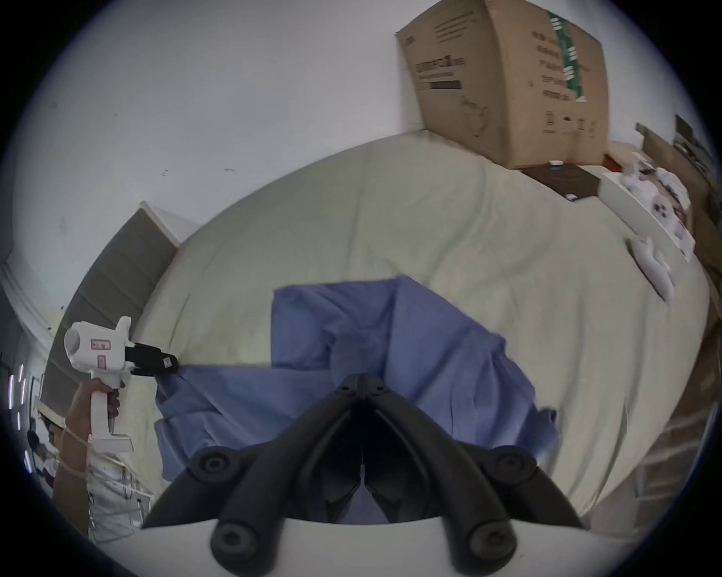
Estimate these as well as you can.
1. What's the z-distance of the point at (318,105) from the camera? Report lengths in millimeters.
Close to 668 millimeters.
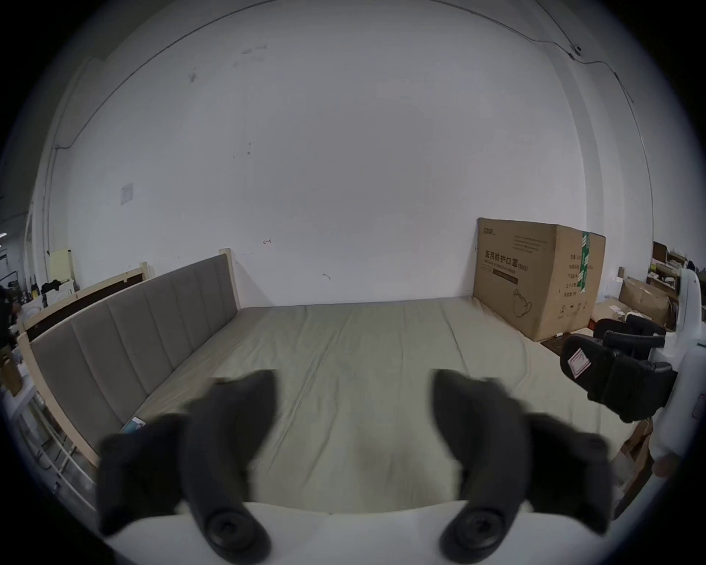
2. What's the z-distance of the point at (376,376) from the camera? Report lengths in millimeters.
Close to 601 millimeters.
